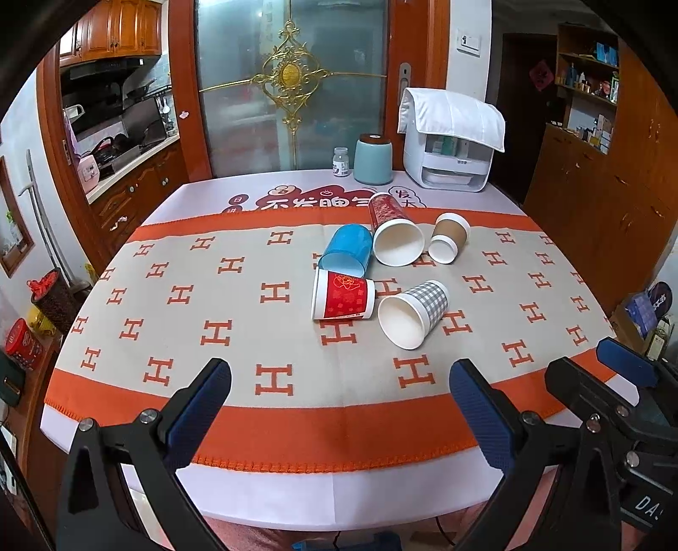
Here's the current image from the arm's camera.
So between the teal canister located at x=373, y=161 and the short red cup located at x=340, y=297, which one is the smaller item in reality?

The short red cup.

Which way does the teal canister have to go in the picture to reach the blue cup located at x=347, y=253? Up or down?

Down.

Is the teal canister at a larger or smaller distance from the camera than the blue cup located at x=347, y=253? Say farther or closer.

Farther.

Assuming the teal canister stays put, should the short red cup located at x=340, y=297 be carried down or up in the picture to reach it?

Up.

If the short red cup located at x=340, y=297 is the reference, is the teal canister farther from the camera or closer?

Farther.

